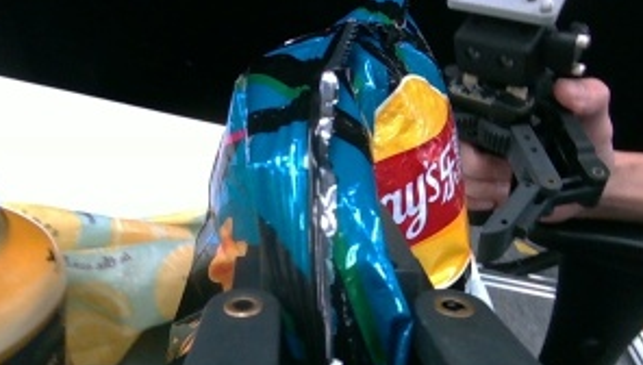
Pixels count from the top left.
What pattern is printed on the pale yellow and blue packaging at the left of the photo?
It is printed with round yellow-orange shapes that look like citrus slices.
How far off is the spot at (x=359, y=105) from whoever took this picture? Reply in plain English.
From the look of it, the spot at (x=359, y=105) is 10.2 cm from the camera.
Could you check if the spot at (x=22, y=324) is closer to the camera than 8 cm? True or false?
false
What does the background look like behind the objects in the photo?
It is mostly black, with a bright white area on the left.
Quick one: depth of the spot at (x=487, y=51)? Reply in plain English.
From the lens, the spot at (x=487, y=51) is about 27.2 cm away.
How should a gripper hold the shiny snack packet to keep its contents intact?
Gently, without squeezing hard
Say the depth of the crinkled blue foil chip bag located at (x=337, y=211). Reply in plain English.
The picture puts the crinkled blue foil chip bag located at (x=337, y=211) at a depth of 8.3 cm.
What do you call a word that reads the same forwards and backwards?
A palindrome
